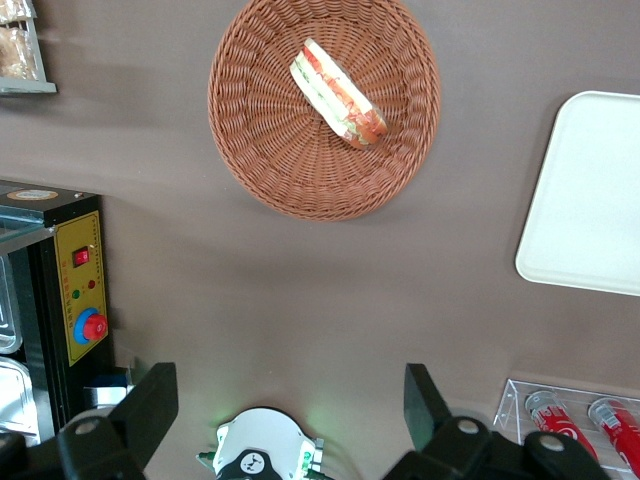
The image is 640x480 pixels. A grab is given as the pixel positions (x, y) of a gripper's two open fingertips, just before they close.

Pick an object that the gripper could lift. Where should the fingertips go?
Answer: [[317, 124], [361, 77]]

